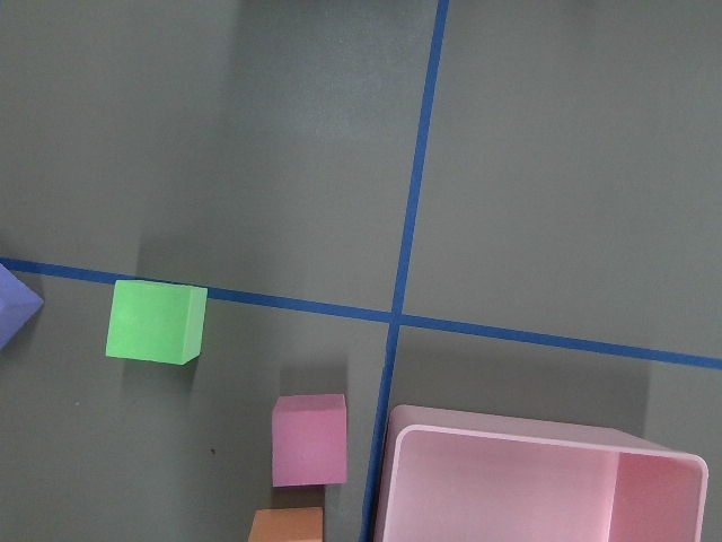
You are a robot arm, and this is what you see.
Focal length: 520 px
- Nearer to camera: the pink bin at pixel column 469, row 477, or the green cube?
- The green cube
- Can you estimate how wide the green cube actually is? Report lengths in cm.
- 7.5 centimeters
